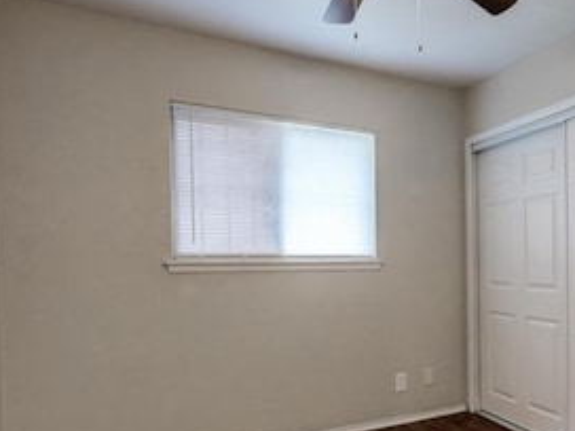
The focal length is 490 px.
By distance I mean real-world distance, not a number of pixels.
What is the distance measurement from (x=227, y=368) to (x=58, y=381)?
798 millimetres

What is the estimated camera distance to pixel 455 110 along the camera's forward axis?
141 inches

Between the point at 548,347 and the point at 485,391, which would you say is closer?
the point at 548,347

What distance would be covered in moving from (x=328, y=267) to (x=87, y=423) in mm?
1516

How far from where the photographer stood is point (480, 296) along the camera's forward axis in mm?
3365

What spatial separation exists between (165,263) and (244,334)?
0.60 m

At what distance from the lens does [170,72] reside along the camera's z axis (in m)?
3.10

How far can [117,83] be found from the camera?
3.04 m

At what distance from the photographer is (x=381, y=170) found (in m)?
3.41

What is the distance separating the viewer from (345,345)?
3.24m

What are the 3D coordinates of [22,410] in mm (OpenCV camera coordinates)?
(-1212, 977, 2812)

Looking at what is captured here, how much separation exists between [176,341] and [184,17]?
1.76 m

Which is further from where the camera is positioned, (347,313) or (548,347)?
(347,313)

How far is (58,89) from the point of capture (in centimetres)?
297

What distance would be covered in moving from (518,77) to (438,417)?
2.45 meters

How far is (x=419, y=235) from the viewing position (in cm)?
345

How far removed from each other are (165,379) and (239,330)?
456 millimetres

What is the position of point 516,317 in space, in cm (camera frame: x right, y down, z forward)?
(155, 69, 298)

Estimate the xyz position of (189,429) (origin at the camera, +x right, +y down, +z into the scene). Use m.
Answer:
(-0.50, 1.23, 2.98)

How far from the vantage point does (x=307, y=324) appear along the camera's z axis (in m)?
3.19

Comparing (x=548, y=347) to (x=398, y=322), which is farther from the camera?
(x=398, y=322)
